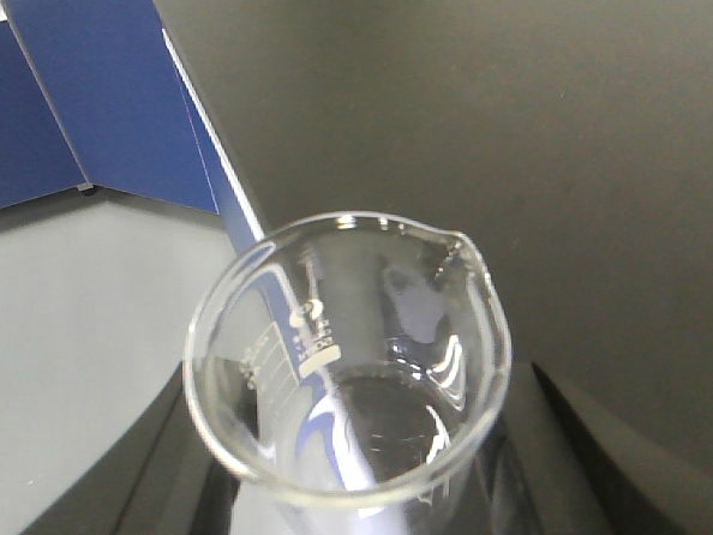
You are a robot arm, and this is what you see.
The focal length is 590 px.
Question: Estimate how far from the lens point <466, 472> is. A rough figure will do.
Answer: Maybe 94 mm.

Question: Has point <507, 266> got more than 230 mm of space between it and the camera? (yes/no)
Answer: Yes

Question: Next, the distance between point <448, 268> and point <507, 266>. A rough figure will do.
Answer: It's about 230 mm.

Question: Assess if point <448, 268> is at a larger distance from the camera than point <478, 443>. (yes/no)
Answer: Yes

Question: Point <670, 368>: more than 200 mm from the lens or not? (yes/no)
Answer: Yes

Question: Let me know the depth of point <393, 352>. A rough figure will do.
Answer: Around 130 mm.

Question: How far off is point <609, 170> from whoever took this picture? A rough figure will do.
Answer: The camera is 392 mm from point <609, 170>.

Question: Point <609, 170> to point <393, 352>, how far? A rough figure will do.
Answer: 317 mm or so.

